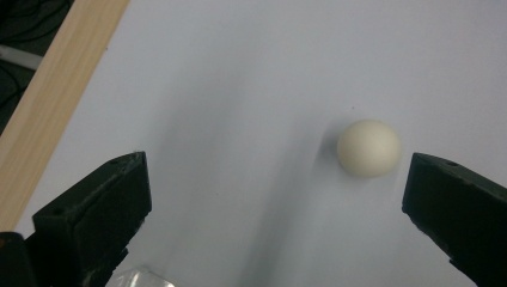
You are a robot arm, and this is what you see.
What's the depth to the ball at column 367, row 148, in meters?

0.163 meters

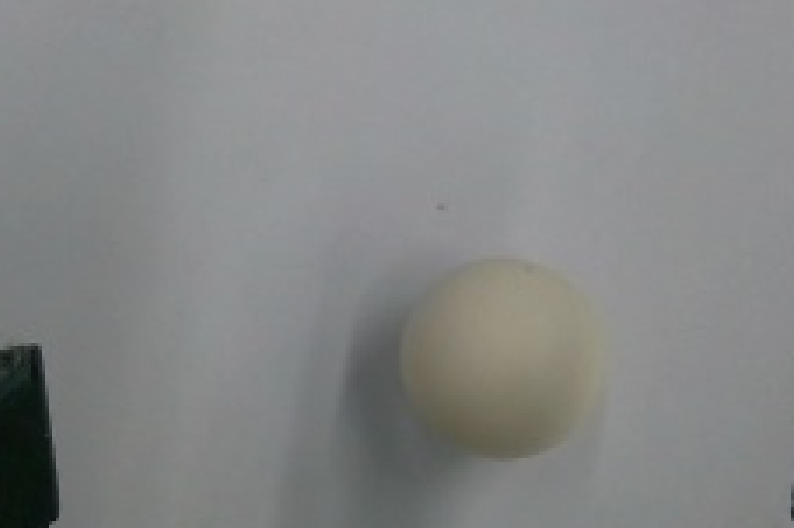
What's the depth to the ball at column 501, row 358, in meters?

0.140 meters

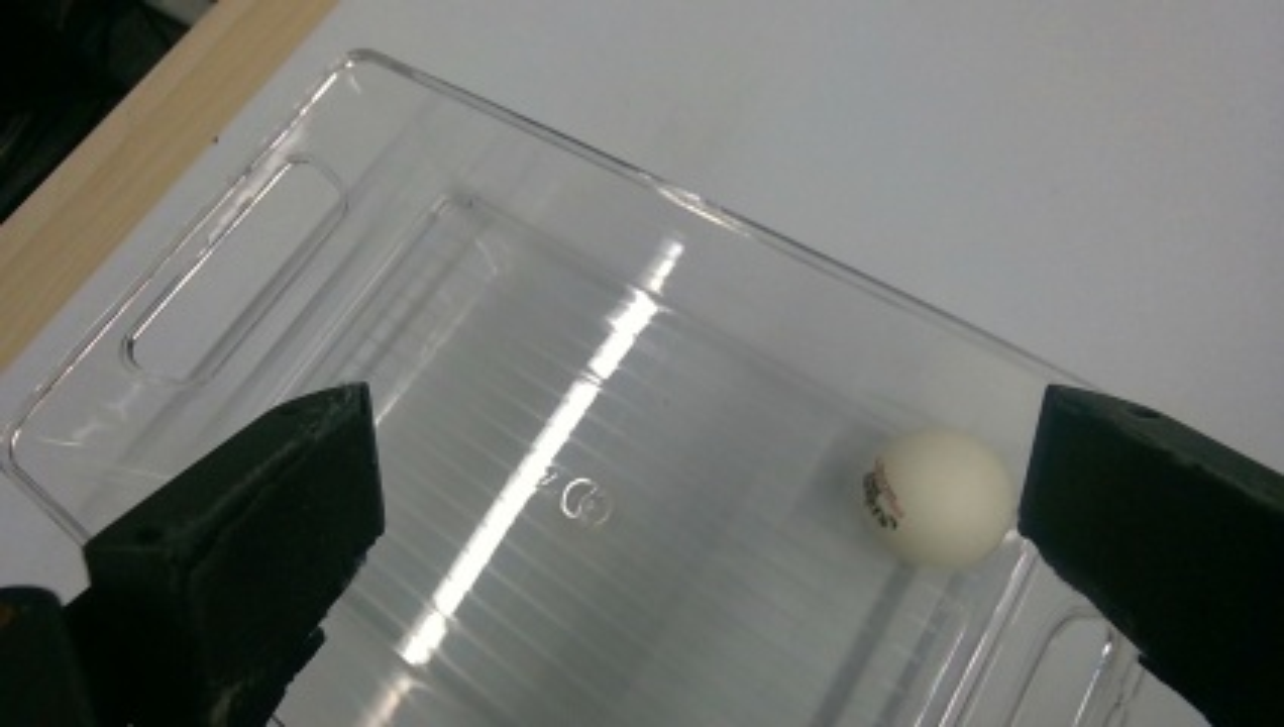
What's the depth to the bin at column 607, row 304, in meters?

0.255 meters

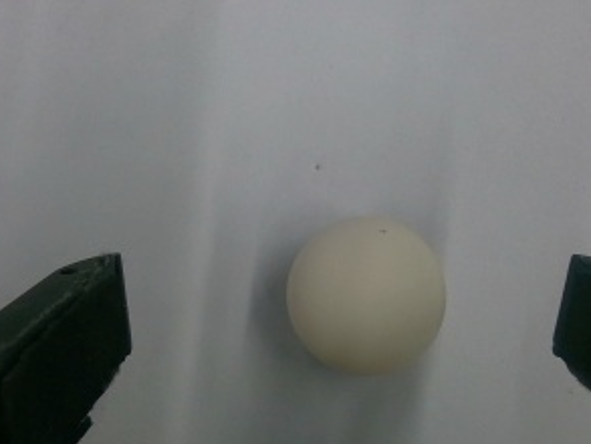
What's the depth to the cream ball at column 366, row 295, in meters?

0.099 meters

